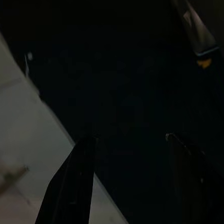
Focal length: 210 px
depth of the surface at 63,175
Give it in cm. 7.7 cm.
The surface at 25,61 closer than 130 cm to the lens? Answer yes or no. Yes.
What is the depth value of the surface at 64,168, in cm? 8.1 cm.
